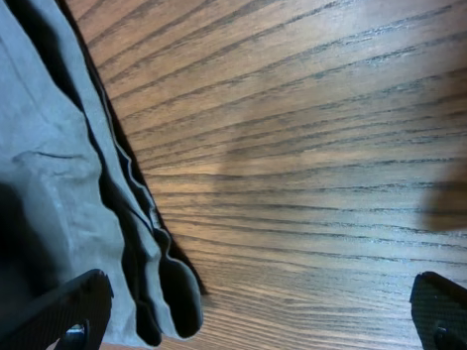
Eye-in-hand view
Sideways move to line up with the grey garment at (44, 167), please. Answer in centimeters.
My estimate is 13cm left.
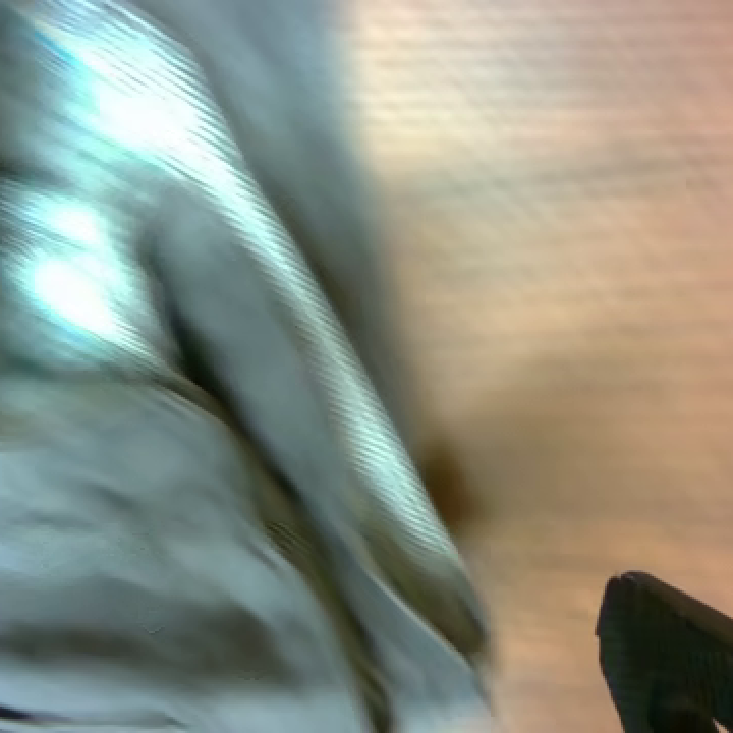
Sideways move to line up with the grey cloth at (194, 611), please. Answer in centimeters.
My estimate is 3cm left.
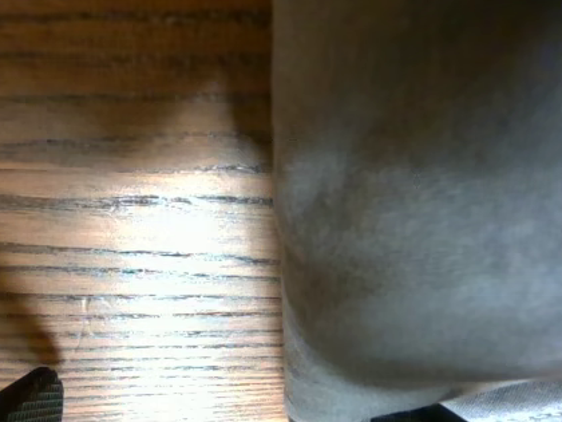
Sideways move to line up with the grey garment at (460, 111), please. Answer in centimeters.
My estimate is 3cm right.
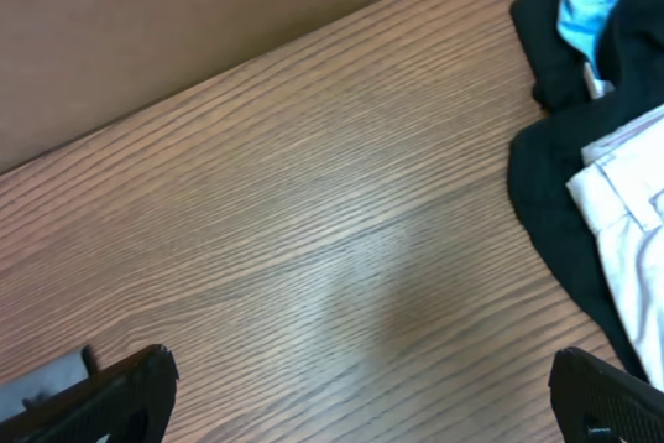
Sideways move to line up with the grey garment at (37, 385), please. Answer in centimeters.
My estimate is 25cm left.
